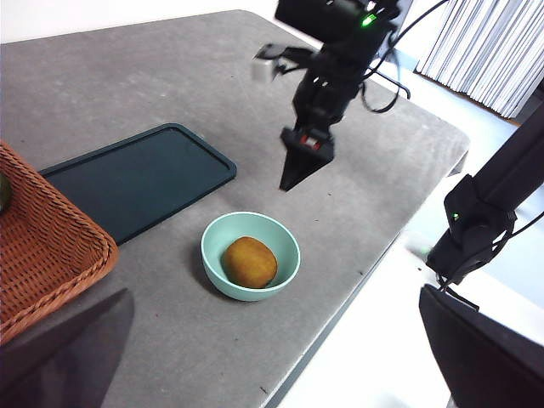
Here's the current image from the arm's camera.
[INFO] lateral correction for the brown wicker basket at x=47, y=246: left
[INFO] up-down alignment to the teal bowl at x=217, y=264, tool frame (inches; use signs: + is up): -6.7
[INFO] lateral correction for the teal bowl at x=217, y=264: left
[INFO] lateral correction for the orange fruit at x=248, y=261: left
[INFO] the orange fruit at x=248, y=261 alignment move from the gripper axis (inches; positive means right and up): [-1.4, -6.1]
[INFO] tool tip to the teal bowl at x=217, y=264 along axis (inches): 12.7
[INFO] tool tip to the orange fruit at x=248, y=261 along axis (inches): 11.9
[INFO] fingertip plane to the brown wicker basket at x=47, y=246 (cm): 29.4
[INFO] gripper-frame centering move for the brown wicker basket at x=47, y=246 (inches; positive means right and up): [-10.5, -5.1]
